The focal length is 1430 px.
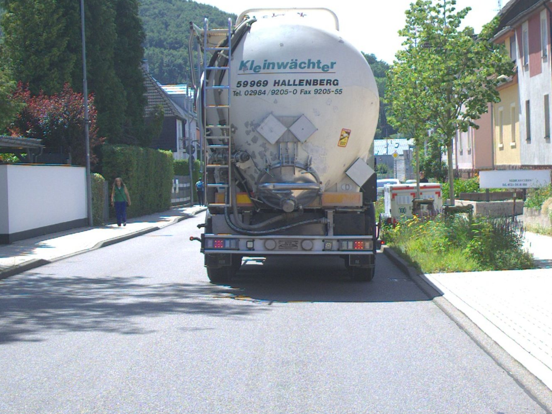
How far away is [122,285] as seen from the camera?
21.0 meters

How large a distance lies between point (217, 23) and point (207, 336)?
6.36 m

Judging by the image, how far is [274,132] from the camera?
1864 cm

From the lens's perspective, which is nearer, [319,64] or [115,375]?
[115,375]

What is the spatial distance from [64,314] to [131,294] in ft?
9.22

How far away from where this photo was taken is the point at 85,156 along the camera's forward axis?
1797 inches

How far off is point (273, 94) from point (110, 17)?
131 ft

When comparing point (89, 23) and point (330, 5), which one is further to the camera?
point (89, 23)

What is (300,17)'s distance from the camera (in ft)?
62.5

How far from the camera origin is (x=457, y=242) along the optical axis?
76.9 ft

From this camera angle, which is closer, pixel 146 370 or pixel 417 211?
pixel 146 370

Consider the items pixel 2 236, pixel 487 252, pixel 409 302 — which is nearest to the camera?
pixel 409 302

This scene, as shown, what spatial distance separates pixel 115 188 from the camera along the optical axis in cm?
4813

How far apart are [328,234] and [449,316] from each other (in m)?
3.55

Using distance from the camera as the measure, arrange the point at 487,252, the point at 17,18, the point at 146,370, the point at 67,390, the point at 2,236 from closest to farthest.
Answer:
the point at 67,390 < the point at 146,370 < the point at 487,252 < the point at 2,236 < the point at 17,18

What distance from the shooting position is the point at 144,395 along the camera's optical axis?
33.8 ft

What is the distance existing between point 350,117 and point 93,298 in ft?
13.4

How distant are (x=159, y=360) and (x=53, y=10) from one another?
4471 cm

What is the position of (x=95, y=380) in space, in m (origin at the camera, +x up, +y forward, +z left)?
(-1.31, 10.89, 1.37)

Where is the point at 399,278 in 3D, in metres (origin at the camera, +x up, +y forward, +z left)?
(-1.09, 21.81, -1.88)

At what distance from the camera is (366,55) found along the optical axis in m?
19.0

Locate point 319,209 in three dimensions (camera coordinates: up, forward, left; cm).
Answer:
(-4, 2156, -65)

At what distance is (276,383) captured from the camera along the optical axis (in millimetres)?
10803
